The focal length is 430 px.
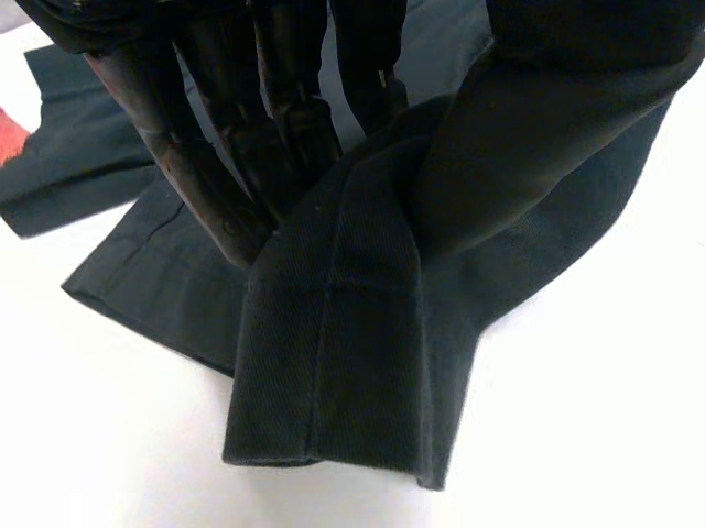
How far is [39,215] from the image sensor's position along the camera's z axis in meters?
0.27
